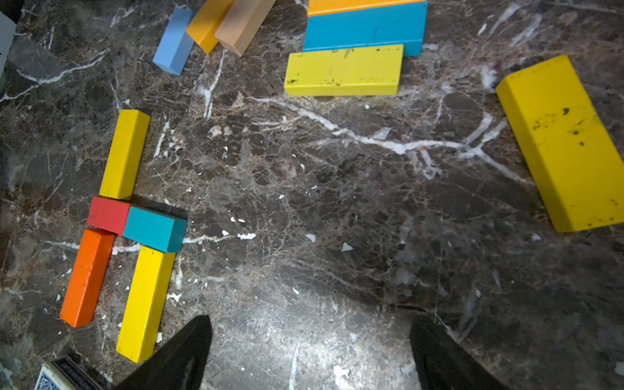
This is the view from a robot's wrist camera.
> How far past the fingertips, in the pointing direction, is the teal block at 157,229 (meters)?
approximately 0.106 meters
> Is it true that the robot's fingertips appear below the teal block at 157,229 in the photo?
yes
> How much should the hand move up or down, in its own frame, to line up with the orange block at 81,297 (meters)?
0.094 meters down
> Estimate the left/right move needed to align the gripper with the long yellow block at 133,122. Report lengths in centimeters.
18.8 centimeters to the left
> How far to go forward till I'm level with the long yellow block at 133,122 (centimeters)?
approximately 17.8 centimeters
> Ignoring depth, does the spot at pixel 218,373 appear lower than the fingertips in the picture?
yes
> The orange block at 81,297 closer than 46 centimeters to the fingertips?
yes
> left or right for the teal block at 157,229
left
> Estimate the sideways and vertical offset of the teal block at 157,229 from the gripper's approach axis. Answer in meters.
0.141 meters to the left, 0.025 meters down
